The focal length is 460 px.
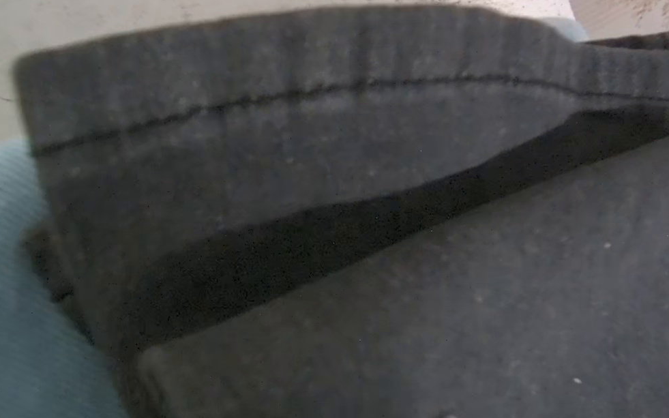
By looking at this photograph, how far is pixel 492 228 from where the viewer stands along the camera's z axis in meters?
0.102

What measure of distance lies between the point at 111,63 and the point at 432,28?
5.6 cm

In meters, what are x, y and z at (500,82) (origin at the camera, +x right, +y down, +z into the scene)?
(0.036, -0.026, 0.102)

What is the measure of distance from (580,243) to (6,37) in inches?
7.10

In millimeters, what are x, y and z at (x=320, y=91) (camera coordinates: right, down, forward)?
(-2, -19, 80)

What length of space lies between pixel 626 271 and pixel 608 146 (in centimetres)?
3.5

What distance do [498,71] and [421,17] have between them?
0.025 meters

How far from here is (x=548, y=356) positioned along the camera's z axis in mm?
109

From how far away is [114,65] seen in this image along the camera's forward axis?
66mm

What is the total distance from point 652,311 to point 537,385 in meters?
0.060

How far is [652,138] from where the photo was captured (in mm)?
153

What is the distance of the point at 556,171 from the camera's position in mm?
125

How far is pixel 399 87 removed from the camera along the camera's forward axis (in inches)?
3.44

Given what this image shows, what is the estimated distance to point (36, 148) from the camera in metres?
0.065

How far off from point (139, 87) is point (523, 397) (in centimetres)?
9.9

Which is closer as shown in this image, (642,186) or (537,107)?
(537,107)

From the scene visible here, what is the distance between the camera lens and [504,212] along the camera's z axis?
10.6 cm

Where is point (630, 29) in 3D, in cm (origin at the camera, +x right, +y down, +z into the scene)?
(25.7, -14.4, 41.0)

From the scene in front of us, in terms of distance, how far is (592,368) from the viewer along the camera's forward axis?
0.121 meters
